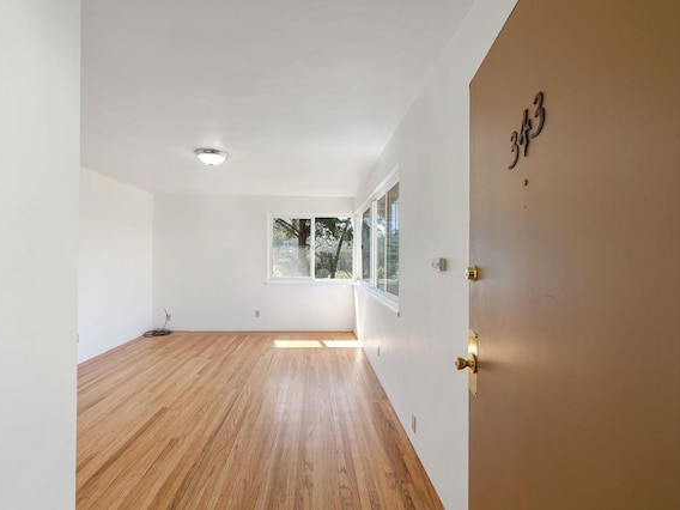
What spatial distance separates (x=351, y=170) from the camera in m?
4.04

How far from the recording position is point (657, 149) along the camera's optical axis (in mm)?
412

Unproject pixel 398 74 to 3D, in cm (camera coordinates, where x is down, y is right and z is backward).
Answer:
(-105, 34, -192)

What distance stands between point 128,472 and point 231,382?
4.71 feet

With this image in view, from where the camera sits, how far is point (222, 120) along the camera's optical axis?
2.48 meters

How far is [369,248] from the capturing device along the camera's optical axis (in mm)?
4526

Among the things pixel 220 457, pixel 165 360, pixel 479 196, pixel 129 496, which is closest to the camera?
pixel 479 196

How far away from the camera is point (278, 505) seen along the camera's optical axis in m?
1.66

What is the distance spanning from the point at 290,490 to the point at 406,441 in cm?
88

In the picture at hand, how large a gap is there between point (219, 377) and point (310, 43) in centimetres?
320

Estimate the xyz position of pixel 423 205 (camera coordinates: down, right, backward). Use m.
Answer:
(-0.31, 0.51, -2.04)

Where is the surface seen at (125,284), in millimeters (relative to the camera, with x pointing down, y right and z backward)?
(444, -3244, -4789)

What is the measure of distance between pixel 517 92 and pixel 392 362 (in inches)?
98.1

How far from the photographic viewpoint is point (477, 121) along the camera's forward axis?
0.98 m

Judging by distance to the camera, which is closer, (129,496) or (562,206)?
(562,206)

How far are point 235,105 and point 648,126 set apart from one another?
2.32m

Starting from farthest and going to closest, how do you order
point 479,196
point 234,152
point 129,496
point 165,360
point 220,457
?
point 165,360 > point 234,152 > point 220,457 > point 129,496 > point 479,196

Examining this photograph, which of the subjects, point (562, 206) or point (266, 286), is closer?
point (562, 206)

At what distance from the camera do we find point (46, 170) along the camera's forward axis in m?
0.87

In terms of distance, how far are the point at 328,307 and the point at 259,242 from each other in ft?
5.50

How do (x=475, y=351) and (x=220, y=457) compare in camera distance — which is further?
(x=220, y=457)

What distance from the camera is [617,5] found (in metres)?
0.47

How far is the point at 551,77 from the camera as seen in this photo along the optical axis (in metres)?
0.62
